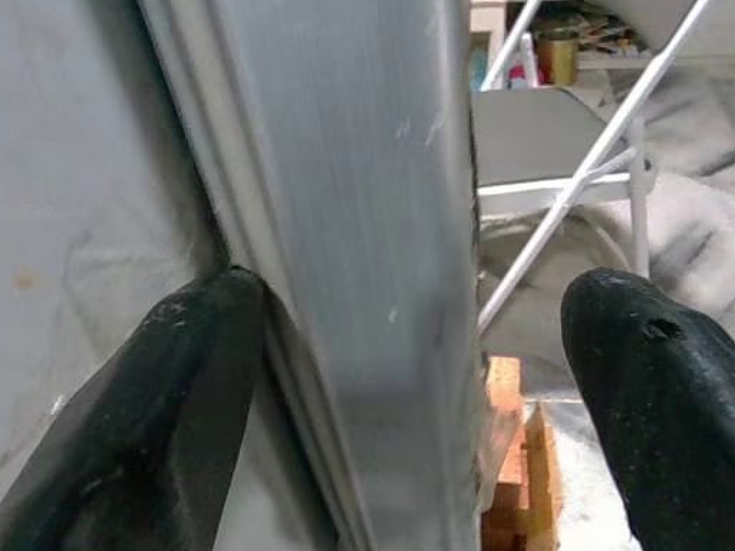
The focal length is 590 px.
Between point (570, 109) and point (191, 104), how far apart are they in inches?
37.33

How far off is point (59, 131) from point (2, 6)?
0.017 meters

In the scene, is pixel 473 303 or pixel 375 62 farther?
pixel 473 303

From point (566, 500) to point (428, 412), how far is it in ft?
2.819

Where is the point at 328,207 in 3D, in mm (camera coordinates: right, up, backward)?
(-6, 10, -89)

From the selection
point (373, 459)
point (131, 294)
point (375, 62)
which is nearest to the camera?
point (375, 62)

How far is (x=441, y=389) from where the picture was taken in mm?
116

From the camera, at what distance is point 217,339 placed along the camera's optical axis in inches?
3.00

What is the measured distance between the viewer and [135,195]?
89mm

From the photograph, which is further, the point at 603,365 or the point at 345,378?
the point at 345,378

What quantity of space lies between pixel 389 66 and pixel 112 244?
0.052 m

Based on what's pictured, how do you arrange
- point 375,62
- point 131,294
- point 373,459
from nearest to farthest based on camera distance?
point 375,62 < point 131,294 < point 373,459

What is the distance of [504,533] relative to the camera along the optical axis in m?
0.779

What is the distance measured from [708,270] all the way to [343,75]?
45.15 inches

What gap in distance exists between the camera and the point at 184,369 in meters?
0.069

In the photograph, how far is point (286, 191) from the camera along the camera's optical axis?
0.087 m

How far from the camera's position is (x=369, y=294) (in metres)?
0.099

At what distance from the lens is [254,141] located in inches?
3.12

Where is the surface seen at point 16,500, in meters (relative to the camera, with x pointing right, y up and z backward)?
(-0.037, -0.023, -0.062)

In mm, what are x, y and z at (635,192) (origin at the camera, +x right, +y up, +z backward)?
(395, 122, -846)

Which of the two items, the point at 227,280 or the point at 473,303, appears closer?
the point at 227,280

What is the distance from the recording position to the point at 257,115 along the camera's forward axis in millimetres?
78
